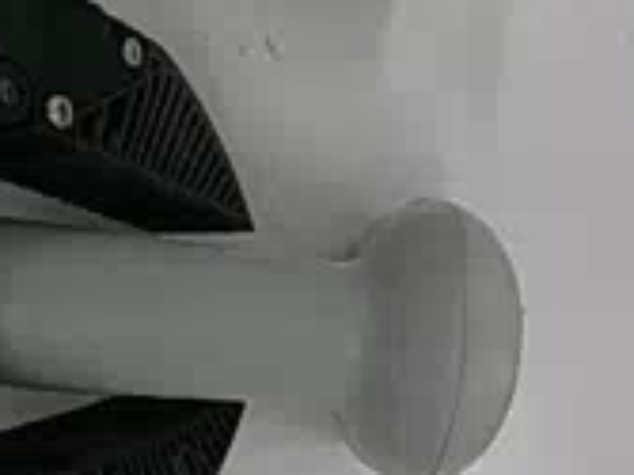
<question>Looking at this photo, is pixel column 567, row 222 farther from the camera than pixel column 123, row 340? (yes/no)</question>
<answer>yes</answer>
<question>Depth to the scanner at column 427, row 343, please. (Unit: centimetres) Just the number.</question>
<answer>19.0</answer>
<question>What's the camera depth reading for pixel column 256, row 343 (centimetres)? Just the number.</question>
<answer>18.6</answer>
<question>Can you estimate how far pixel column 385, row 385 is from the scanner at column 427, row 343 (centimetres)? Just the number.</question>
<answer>1.4</answer>
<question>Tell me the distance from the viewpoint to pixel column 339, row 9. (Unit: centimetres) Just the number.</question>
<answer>24.3</answer>
